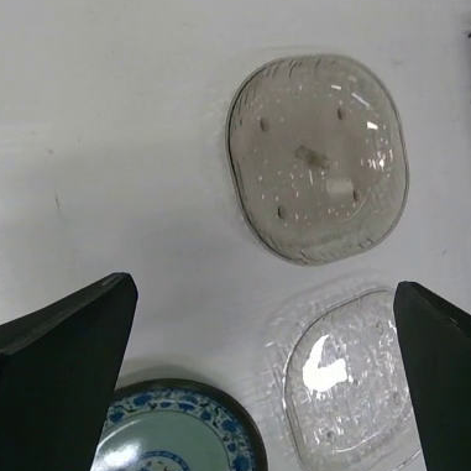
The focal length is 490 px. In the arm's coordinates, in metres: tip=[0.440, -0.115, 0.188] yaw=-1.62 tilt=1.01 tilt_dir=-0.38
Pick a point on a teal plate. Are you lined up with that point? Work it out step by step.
Teal plate: pixel (181, 460)
Going straight down, the gripper lands at: (146, 269)
Gap right in the picture ≈ 0.024 m
Gap up in the picture ≈ -0.123 m
Picture right, in the arm's axes = (cos(yaw), sin(yaw)) = (cos(-1.62), sin(-1.62)) = (-0.049, -0.999)
Picture up, in the arm's axes = (-sin(yaw), cos(yaw)) = (0.999, -0.049)
Move = gap right * picture right + gap up * picture up = 0.024 * (-0.049, -0.999) + (-0.123) * (0.999, -0.049) = (-0.124, -0.018) m
New position = tip + move = (0.440, -0.115) + (-0.124, -0.018) = (0.316, -0.133) m
Length of the move = sqrt((-0.124)^2 + (-0.018)^2) = 0.125 m
Lined up (within 0.02 m)? 0.125 >= 0.02, so no
